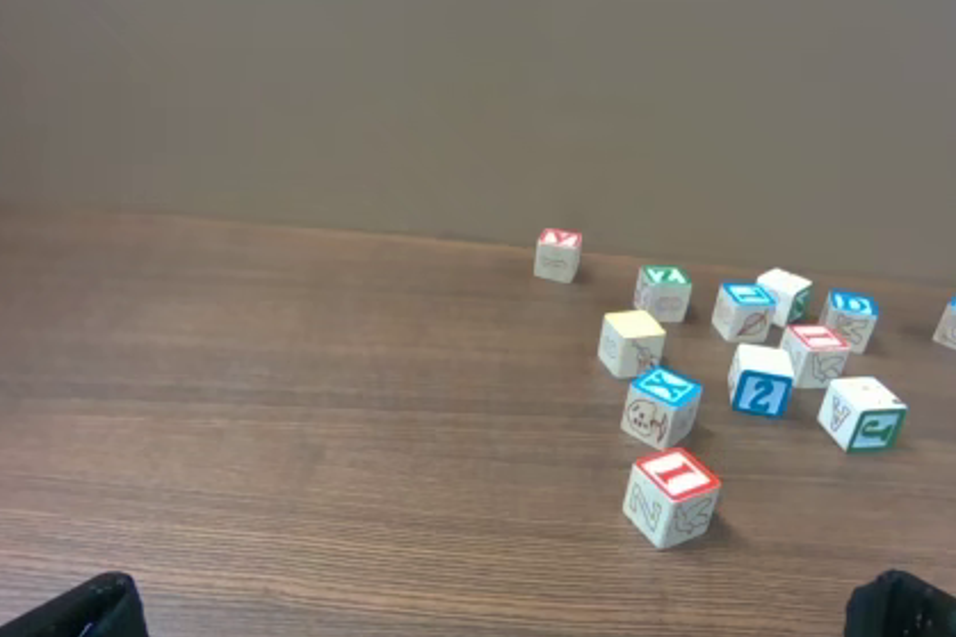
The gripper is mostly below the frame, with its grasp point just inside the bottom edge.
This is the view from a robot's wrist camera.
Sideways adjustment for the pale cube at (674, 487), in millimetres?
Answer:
Right 74 millimetres.
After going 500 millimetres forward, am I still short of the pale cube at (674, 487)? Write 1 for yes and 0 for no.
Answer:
0
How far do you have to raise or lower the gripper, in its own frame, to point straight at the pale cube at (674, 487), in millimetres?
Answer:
Down 128 millimetres.
